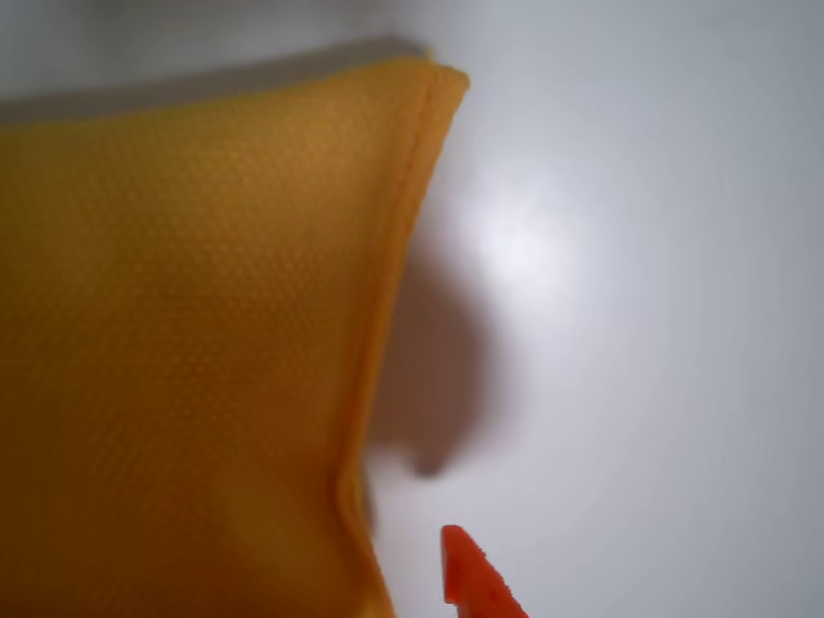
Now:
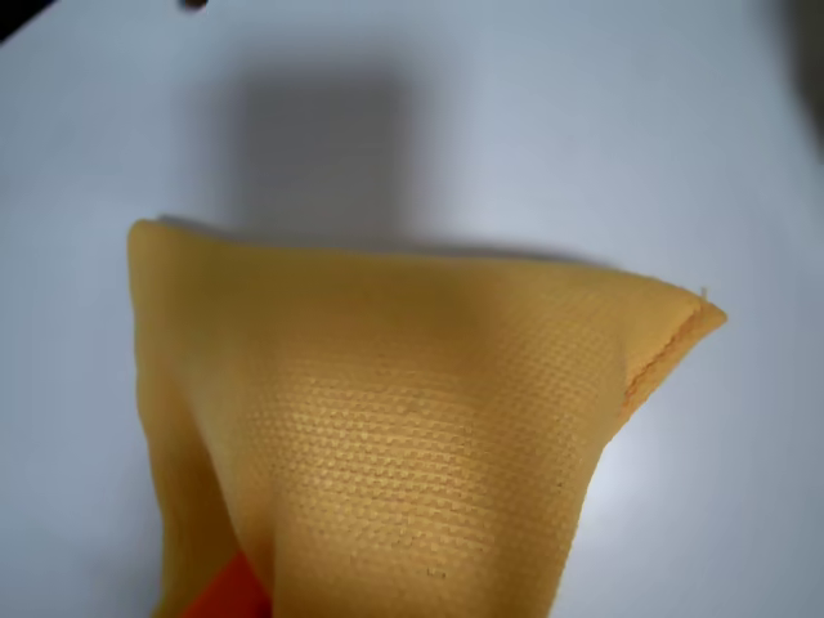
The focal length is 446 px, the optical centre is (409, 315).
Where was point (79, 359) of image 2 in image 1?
out of view
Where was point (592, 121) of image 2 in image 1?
out of view
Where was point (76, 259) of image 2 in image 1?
out of view
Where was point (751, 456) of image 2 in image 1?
[720, 299]
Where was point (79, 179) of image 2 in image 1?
out of view
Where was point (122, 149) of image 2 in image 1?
out of view
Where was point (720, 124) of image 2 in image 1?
out of view
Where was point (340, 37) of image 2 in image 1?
out of view
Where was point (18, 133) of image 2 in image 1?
out of view
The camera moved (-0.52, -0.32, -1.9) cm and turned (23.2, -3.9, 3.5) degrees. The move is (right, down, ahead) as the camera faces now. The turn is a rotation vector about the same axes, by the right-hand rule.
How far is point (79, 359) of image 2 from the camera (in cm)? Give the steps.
In image 1: out of view, so can't triangulate
Estimated depth ≈ 12.5 cm
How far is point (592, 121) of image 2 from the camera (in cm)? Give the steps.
In image 1: out of view, so can't triangulate
Estimated depth ≈ 11.3 cm
